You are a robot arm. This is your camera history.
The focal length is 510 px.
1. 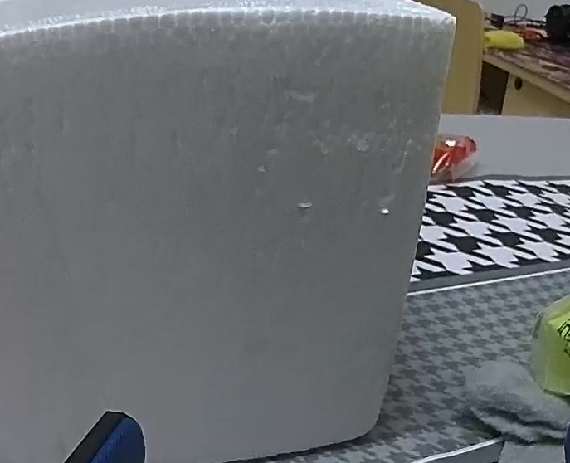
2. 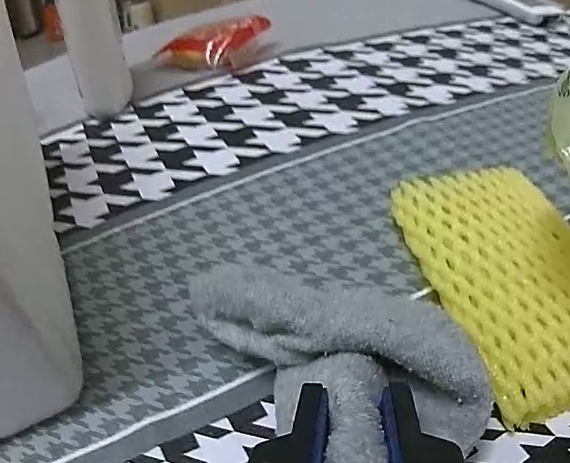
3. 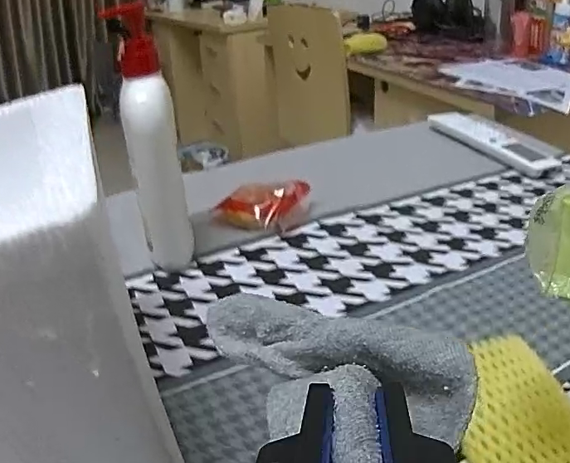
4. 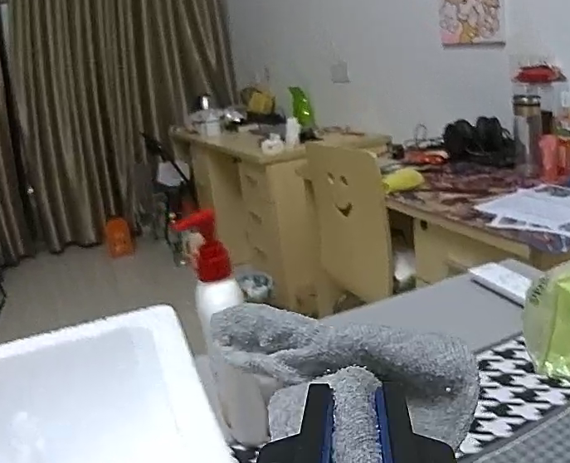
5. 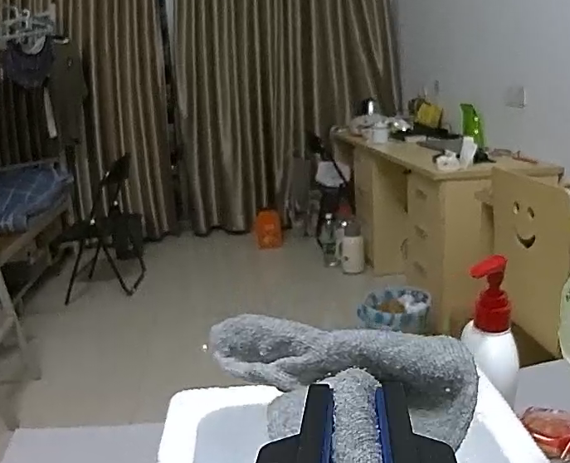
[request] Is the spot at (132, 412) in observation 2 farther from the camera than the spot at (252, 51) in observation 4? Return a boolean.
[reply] false
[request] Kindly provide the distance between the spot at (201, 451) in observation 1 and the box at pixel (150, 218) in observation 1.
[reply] 10.0 cm
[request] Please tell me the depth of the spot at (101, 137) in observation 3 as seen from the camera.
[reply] 311.2 cm
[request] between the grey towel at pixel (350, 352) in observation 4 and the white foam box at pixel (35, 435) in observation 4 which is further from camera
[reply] the white foam box
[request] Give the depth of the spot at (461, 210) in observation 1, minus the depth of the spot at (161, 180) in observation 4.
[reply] -285.3 cm
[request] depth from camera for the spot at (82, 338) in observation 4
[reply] 29.4 cm
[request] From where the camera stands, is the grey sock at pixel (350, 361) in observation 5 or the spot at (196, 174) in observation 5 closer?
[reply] the grey sock at pixel (350, 361) in observation 5
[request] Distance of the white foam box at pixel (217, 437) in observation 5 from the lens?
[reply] 25.3 cm
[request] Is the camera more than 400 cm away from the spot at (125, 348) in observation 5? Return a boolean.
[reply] false
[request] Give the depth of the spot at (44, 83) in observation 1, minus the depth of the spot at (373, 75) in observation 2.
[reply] -23.2 cm
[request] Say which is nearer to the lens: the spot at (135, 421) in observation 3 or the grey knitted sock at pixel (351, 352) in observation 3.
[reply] the grey knitted sock at pixel (351, 352) in observation 3
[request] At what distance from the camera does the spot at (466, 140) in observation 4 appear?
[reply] 138.8 cm
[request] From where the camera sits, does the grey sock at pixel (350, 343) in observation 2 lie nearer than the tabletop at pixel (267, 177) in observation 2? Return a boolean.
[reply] true
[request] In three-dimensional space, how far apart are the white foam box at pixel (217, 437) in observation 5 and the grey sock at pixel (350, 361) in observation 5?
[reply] 14.6 cm
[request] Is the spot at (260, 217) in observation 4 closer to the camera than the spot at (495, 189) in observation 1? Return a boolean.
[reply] false
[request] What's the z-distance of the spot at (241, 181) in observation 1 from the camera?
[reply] 12.2 cm
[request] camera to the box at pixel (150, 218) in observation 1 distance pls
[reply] 12.3 cm
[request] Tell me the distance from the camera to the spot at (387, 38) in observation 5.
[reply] 366.4 cm
